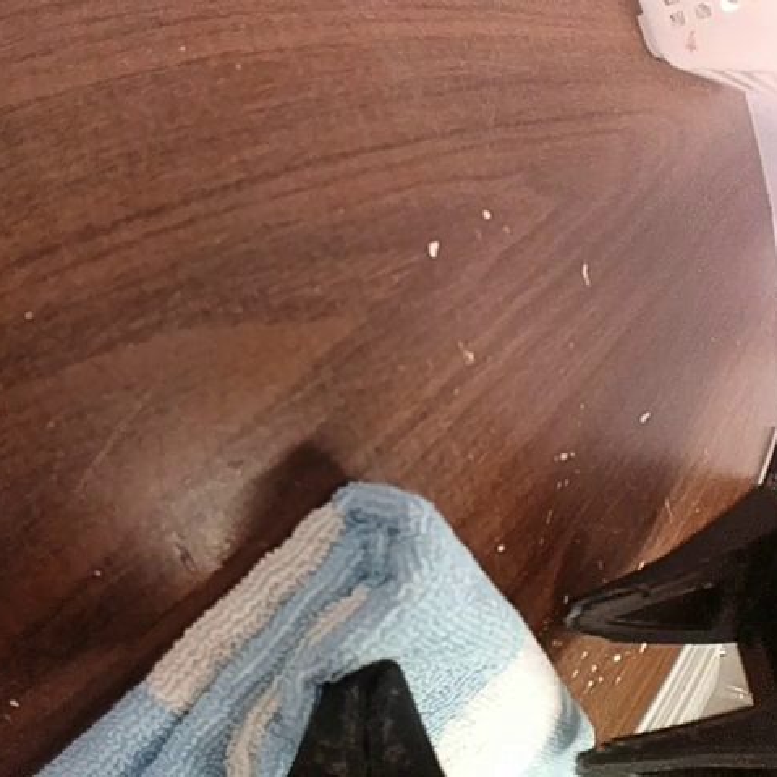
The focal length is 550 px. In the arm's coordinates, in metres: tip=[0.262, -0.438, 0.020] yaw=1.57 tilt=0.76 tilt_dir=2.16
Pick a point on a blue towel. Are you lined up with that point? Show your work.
Blue towel: at (373, 581)
Where the gripper would land, going straight down: (326, 661)
Gap right in the image ≈ 0.000 m
Gap up in the image ≈ 0.022 m
Image right, in the arm's axes = (cos(yaw), sin(yaw)) = (cos(1.57), sin(1.57)) = (0.001, 1.000)
Image up, in the arm's axes = (-sin(yaw), cos(yaw)) = (-1.000, 0.001)
Move = gap right · image right + gap up · image up = 0.000 · (0.001, 1.000) + 0.022 · (-1.000, 0.001) = (-0.022, 0.000) m
Target = tip + move = (0.262, -0.438) + (-0.022, 0.000) = (0.240, -0.438) m
Distance to move = √((-0.022)² + 0.000²) = 0.022 m
Lined up (within 0.02 m)? 0.022 ≥ 0.02, so no
